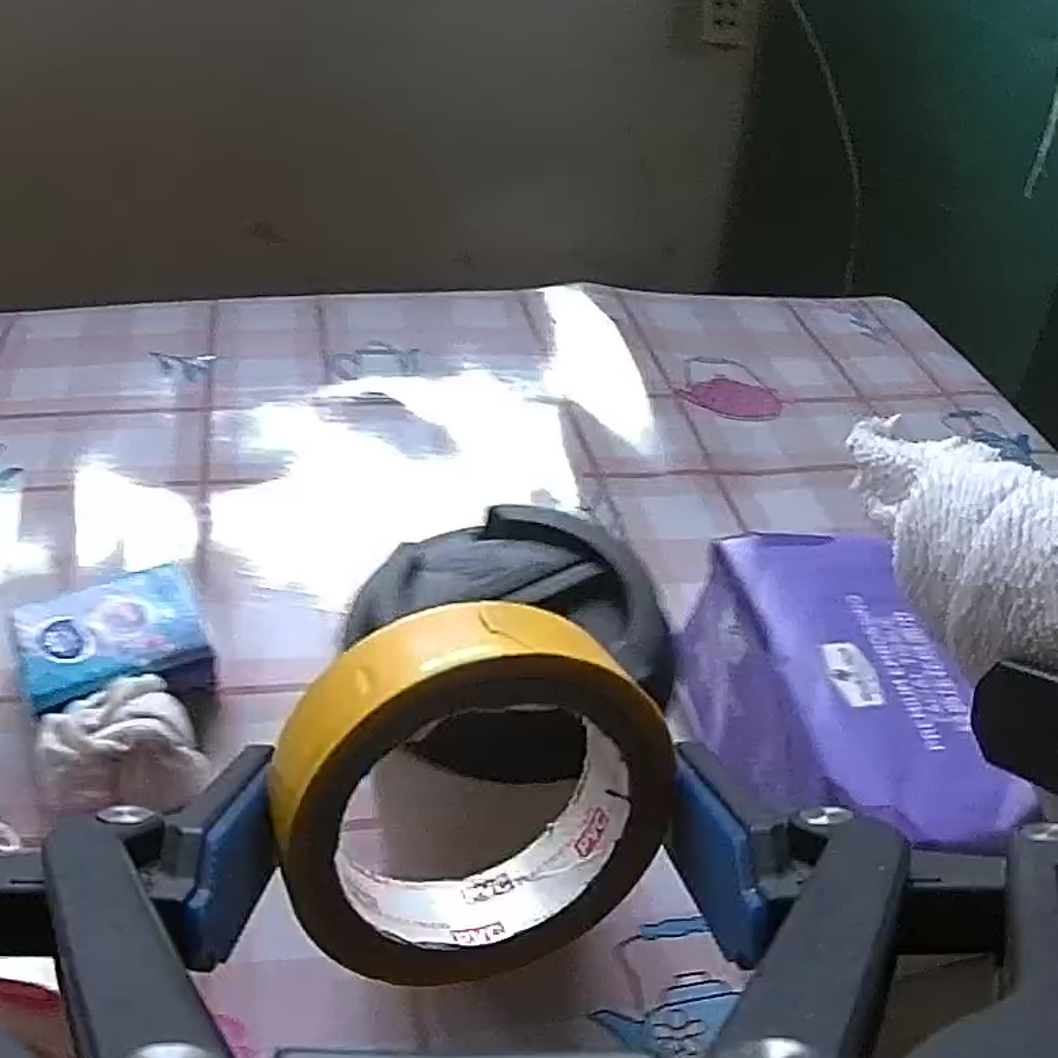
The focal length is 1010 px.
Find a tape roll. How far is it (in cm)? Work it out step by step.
Pixel: (446, 662)
Edges: (274, 835), (671, 744)
Apparent size = √((671 − 274)² + (835 − 744)²) = 407 px
True size ≈ 5.2 cm
Depth = focal length × true size / apparent size = 1010 × 5.2 / 407 = 12.9 cm
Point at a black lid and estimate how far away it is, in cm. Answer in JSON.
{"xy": [543, 557], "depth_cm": 25.9}
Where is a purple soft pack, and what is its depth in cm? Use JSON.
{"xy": [815, 679], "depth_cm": 29.6}
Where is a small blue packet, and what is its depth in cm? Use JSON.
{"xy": [136, 625], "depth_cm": 35.1}
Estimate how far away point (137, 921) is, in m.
0.079
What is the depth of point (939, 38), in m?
0.824
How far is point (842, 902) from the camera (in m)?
0.082
